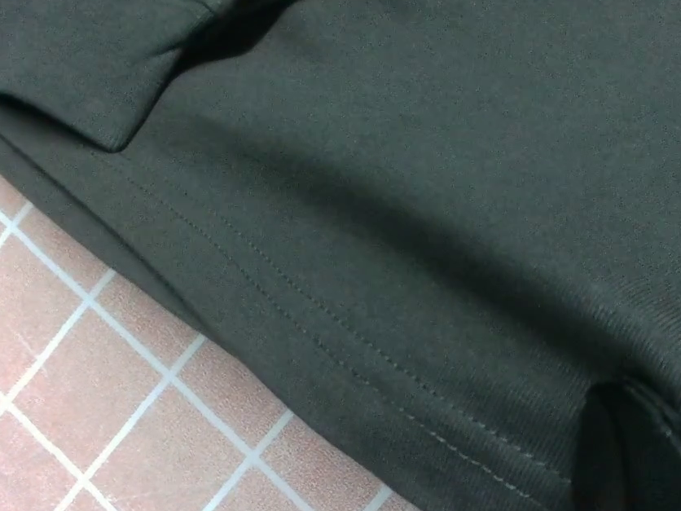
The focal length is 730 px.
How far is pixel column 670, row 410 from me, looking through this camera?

0.104 m

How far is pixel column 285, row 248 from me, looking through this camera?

0.217 m

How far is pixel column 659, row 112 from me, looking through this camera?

0.204 m

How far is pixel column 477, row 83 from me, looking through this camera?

0.216 m

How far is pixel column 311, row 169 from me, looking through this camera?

0.215 m

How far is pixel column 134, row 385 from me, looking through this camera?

0.257 m

